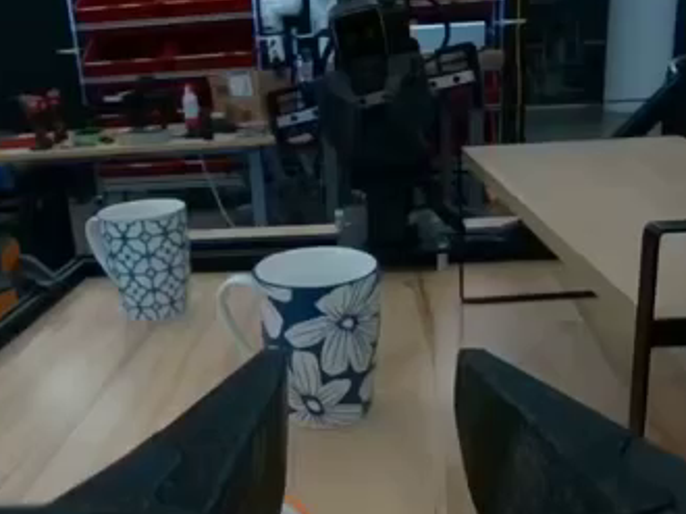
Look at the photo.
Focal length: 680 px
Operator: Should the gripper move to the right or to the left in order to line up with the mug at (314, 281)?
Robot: left
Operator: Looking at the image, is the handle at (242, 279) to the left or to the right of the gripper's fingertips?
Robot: left
